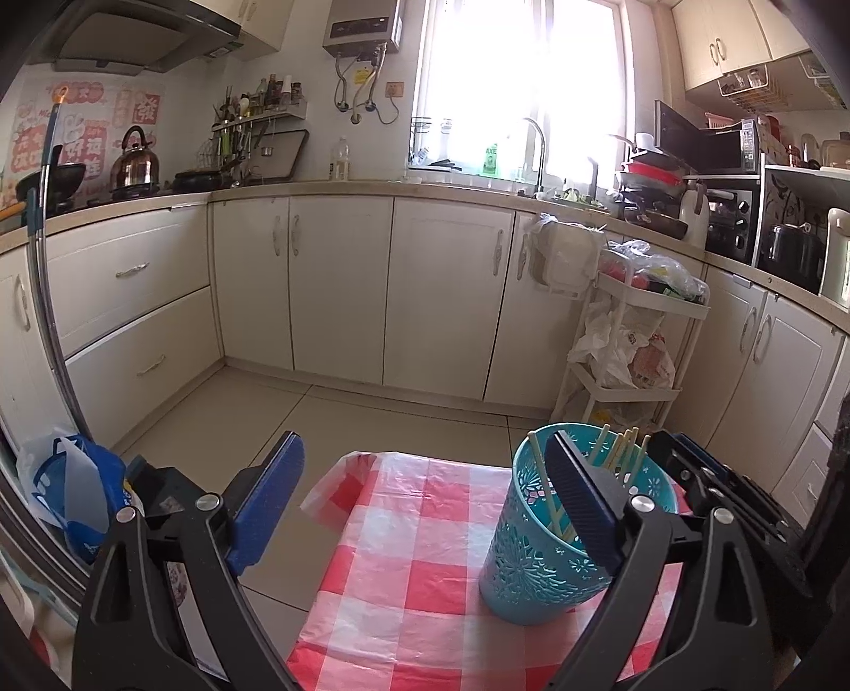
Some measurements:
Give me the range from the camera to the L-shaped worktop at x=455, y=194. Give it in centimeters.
Roughly 90.6 cm

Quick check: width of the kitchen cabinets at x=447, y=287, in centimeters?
Roughly 36.6 cm

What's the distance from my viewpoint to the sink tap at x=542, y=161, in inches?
Roughly 47.3 in

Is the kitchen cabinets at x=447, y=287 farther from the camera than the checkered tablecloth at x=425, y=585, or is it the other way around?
The kitchen cabinets

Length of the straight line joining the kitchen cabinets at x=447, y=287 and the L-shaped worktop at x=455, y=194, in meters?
Roughly 0.297 m

